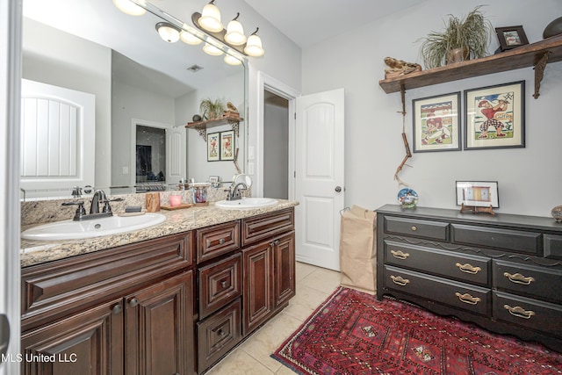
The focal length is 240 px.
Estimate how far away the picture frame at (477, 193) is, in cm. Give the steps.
Edge pixels: (455, 194), (498, 194)
Actual size ≈ 36.8 cm
Apparent size = 498 - 455 = 43 px
Distance = focal length × actual size / apparent size = 240 × 36.8 / 43 = 205.4 cm
